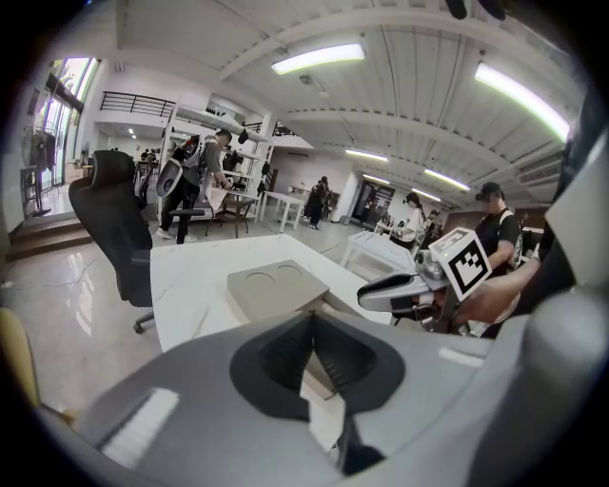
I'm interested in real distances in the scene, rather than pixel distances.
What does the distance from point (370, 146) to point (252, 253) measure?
4.629 m

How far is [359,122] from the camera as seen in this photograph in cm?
228.0

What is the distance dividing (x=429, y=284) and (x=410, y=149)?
13.941 ft

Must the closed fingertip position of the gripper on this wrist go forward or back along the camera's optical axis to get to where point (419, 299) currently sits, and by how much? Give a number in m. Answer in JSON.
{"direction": "forward", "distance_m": 0.047}

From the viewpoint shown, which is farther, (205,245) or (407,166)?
(407,166)

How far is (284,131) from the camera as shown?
4764 mm

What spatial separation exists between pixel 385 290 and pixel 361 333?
0.152 m

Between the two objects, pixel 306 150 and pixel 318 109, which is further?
pixel 306 150

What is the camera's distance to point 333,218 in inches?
199.14

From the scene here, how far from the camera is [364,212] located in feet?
16.802

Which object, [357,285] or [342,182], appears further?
[342,182]

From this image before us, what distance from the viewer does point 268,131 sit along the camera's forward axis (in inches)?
113.14

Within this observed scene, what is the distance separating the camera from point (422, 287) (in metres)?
0.159

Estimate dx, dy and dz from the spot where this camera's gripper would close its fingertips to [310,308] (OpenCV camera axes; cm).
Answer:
(0.4, 13.6, 27.3)

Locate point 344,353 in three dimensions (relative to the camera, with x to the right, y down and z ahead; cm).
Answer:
(2.3, 6.7, 7.2)

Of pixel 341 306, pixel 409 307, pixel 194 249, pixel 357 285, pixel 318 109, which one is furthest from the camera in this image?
pixel 318 109

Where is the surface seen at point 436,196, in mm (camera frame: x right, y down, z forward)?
(4828, -1686, 4126)

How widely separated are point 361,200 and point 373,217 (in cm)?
79.7

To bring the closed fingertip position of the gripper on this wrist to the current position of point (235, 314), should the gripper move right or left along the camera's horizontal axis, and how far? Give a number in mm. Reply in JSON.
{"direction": "left", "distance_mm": 176}

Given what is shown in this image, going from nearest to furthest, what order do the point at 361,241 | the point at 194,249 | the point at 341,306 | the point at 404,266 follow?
the point at 341,306 < the point at 194,249 < the point at 404,266 < the point at 361,241

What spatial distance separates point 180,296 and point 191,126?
7.096m

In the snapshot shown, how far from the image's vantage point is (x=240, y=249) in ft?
1.883

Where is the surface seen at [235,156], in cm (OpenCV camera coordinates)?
(-125.5, -151.4, 217.7)

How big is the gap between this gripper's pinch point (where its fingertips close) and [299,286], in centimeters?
29.8

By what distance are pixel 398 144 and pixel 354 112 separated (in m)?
1.416

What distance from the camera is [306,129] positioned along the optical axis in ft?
12.129

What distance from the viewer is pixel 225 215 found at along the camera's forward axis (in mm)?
2230
